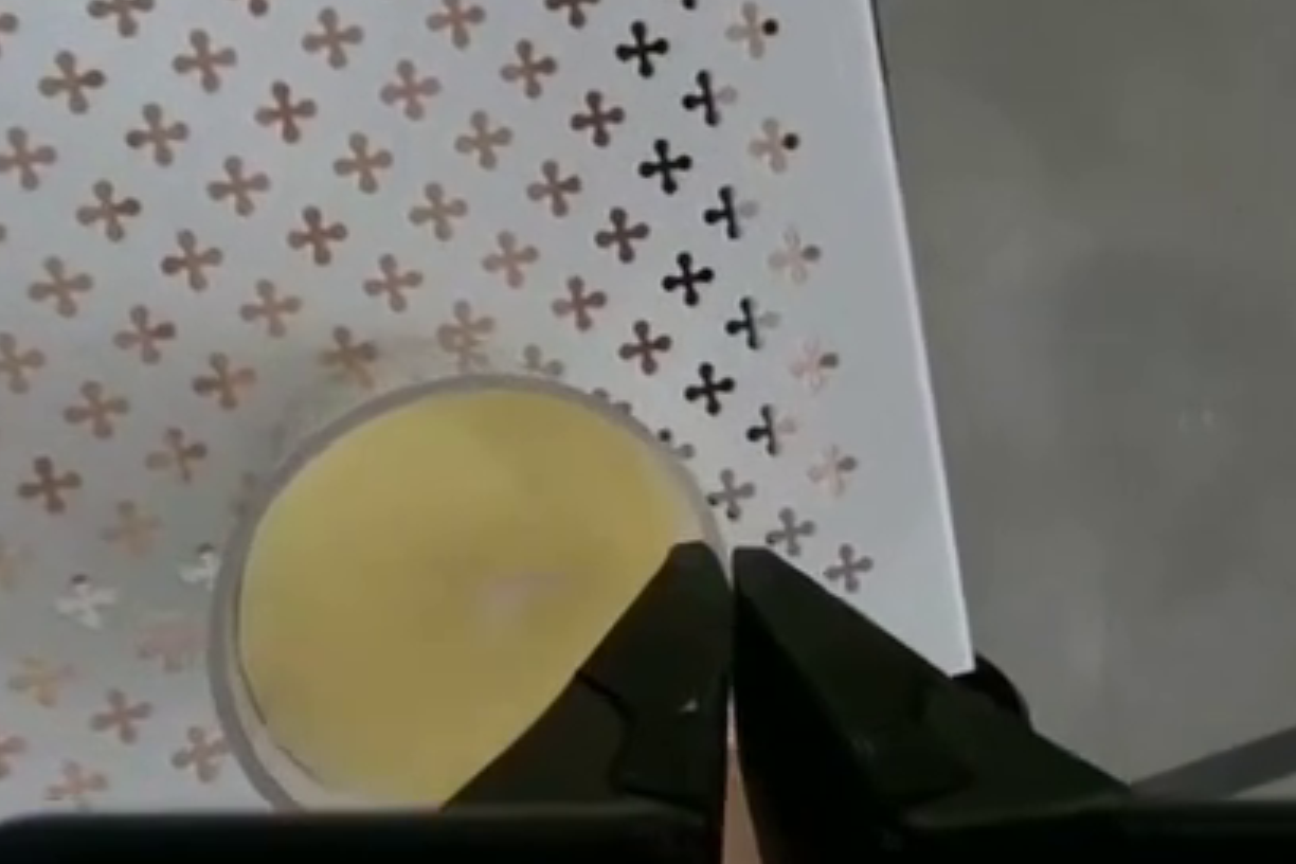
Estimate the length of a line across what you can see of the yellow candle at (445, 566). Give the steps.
True size ~ 5.0 cm
Endpoints: (274, 738), (598, 415)
Size in pixels = sqrt((598 - 274)**2 + (738 - 415)**2) = 457 px
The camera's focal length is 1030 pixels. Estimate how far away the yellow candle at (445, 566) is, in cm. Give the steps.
Depth = focal length * true size / size in pixels = 1030 * 5.0 / 457 = 11.3 cm
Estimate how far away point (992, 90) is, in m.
1.28
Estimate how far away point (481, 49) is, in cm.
13.0
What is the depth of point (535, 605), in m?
0.12
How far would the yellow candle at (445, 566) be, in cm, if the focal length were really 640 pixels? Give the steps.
Depth = focal length * true size / size in pixels = 640 * 5.0 / 457 = 7.0 cm
